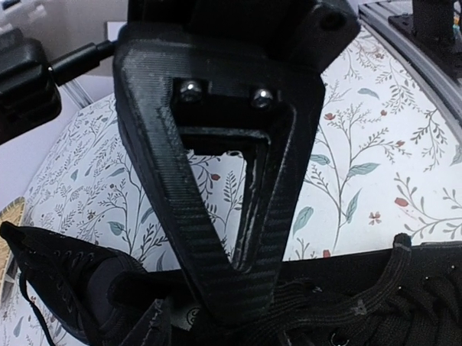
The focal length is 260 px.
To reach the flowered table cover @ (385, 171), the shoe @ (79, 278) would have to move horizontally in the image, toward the right.
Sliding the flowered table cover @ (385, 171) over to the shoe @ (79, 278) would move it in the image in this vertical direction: down.
